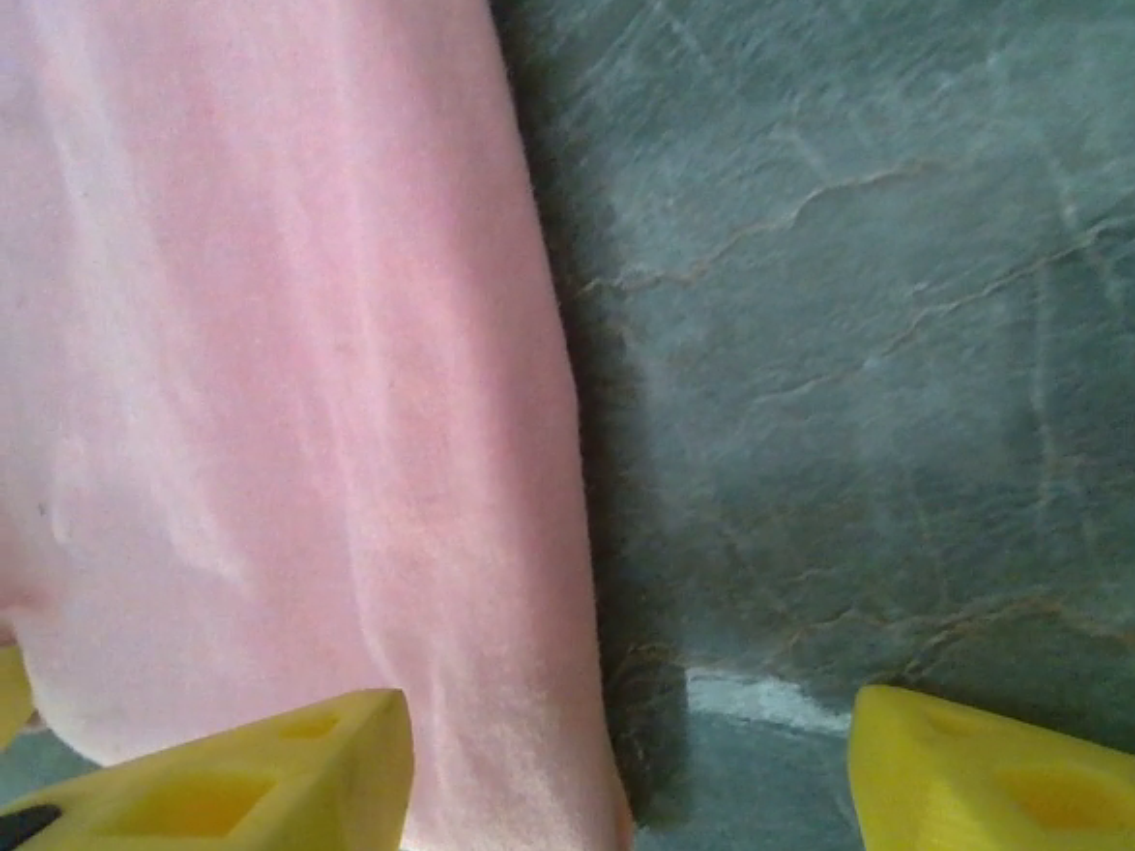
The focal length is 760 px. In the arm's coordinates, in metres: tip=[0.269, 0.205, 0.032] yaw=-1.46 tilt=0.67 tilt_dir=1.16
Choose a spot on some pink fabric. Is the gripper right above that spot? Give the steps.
Pink fabric: at (291, 459)
Going straight down, the gripper lands at: (694, 673)
Gap right in the image ≈ -0.078 m
Gap up in the image ≈ 0.025 m
Image right, in the arm's axes = (cos(yaw), sin(yaw)) = (cos(-1.46), sin(-1.46)) = (0.111, -0.994)
Image up, in the arm's axes = (-sin(yaw), cos(yaw)) = (0.994, 0.111)
Move = gap right × image right + gap up × image up = -0.078 × (0.111, -0.994) + 0.025 × (0.994, 0.111) = (0.016, 0.080) m
Target = tip + move = (0.269, 0.205) + (0.016, 0.080) = (0.285, 0.285) m
Length of the move = √(0.016² + 0.080²) = 0.082 m
Lined up (within 0.02 m)? 0.082 ≥ 0.02, so no
